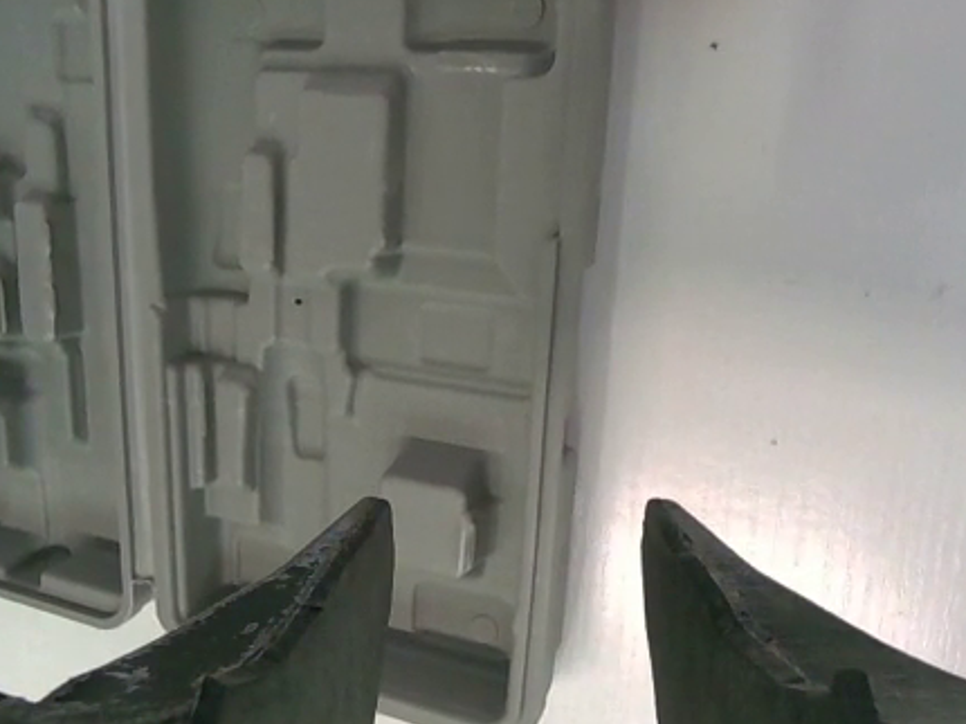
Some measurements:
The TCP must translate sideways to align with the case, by 0.084 m left.
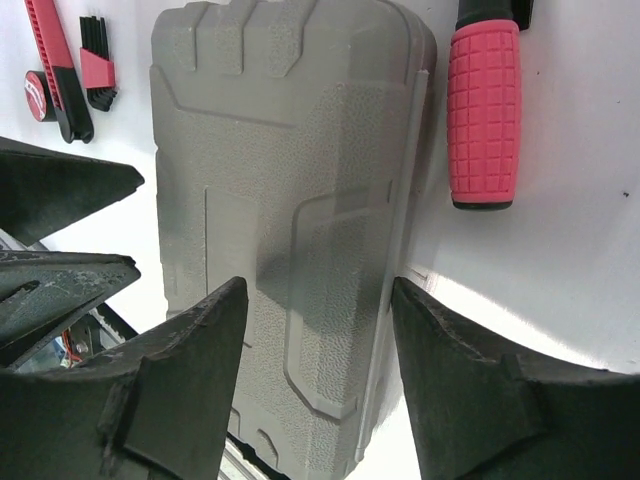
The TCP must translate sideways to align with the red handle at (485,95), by 0.050 m right.
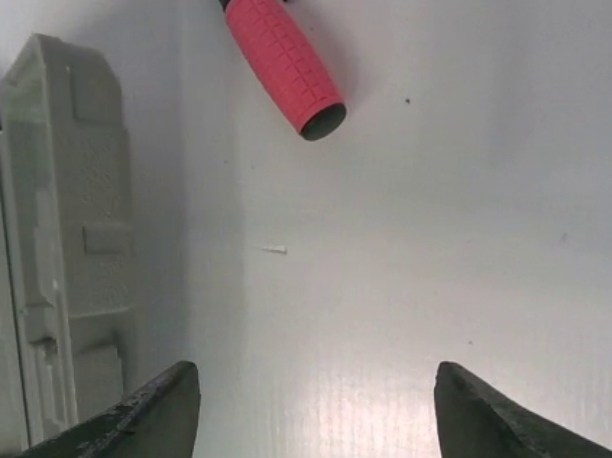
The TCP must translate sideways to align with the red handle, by 0.011 m left.
